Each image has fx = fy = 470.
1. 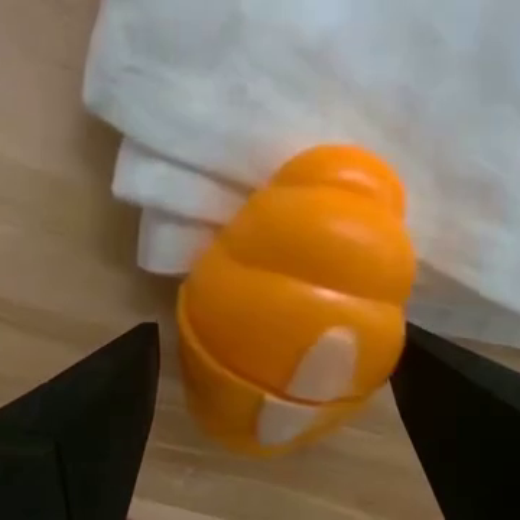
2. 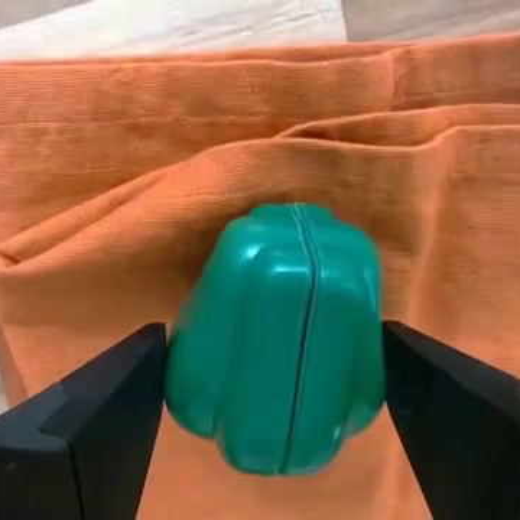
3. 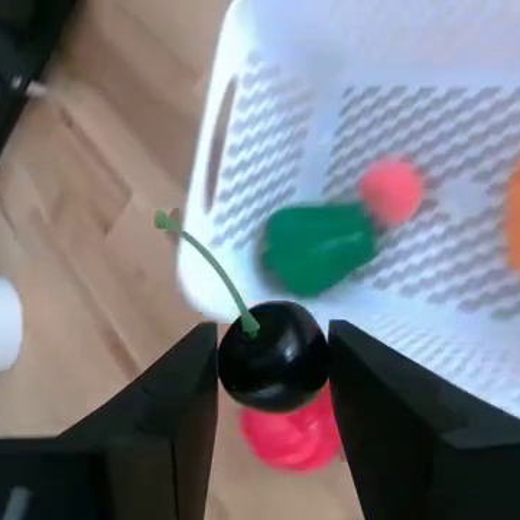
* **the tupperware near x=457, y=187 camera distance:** 8.9 inches
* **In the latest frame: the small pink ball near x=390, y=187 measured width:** 1.2 inches
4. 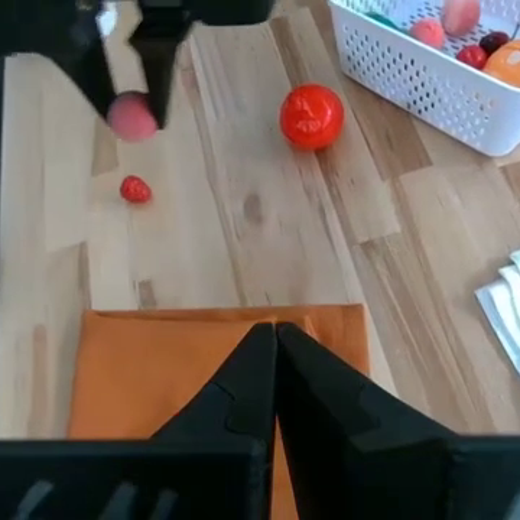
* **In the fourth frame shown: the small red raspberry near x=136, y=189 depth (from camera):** 16.7 inches
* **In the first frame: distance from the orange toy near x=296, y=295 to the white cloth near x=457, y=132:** 1.9 inches
